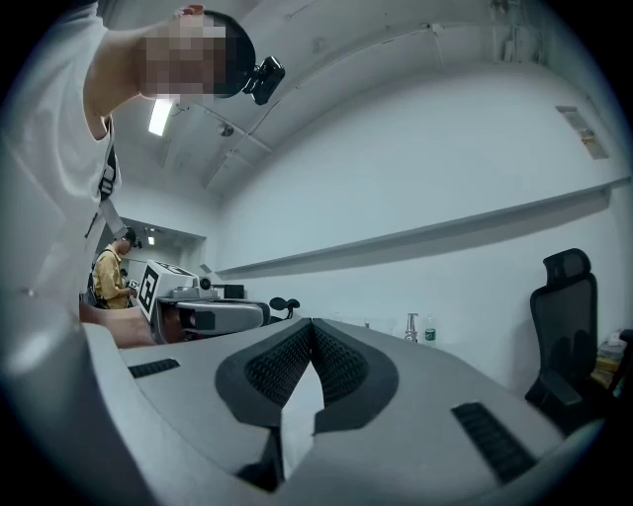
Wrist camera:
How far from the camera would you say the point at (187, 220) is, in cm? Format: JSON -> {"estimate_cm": 225.1}
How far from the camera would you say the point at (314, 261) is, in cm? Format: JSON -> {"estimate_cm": 132.4}
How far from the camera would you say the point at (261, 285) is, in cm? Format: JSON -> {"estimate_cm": 174.8}
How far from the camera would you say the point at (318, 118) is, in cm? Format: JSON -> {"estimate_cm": 140.7}
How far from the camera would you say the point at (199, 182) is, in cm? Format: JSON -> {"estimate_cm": 246.1}
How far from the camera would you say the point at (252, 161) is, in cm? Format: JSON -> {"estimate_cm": 208.0}
